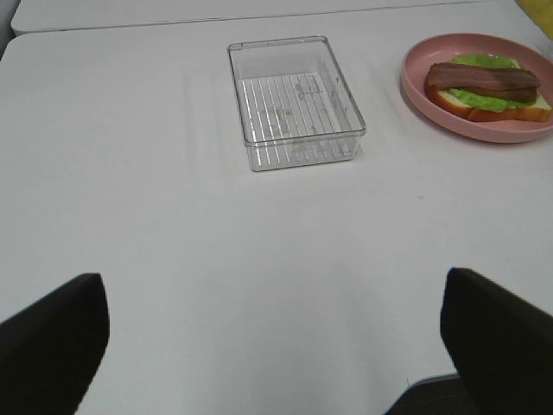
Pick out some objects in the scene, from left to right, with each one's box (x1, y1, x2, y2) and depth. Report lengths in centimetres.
- pink plate: [401, 33, 553, 143], 59.8 cm
- bread slice: [424, 80, 552, 122], 51.7 cm
- bacon strip: [428, 62, 540, 91], 54.2 cm
- green lettuce leaf: [447, 54, 533, 112], 52.1 cm
- bacon strip: [462, 86, 537, 102], 51.6 cm

